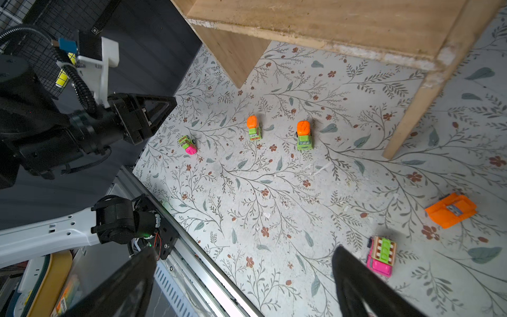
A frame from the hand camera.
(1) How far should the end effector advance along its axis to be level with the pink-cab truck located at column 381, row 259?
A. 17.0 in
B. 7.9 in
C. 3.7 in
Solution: C
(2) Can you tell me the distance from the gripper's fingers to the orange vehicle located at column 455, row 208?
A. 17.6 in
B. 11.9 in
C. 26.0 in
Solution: B
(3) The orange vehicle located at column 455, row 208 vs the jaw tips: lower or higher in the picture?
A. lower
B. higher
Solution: B
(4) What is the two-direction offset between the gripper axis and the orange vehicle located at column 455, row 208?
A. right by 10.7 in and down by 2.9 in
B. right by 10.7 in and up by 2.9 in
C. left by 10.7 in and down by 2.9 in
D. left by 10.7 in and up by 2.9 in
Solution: A
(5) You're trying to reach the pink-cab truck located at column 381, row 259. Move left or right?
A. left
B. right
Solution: B
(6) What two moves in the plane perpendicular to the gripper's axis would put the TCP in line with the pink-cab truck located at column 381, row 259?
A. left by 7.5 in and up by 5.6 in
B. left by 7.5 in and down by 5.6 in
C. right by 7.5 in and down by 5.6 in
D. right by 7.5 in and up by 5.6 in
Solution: C
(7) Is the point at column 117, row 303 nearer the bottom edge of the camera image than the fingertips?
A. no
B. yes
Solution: B
